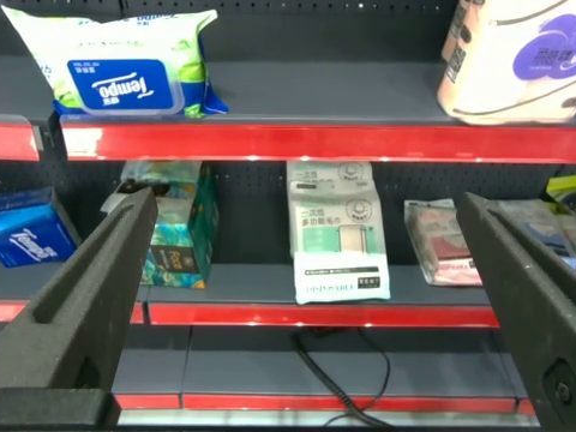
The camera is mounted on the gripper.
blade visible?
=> no
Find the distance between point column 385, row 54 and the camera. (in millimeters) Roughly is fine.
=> 549 millimetres
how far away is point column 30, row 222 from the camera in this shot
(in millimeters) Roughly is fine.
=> 668 millimetres
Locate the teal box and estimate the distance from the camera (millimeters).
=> column 179, row 234, 611 millimetres
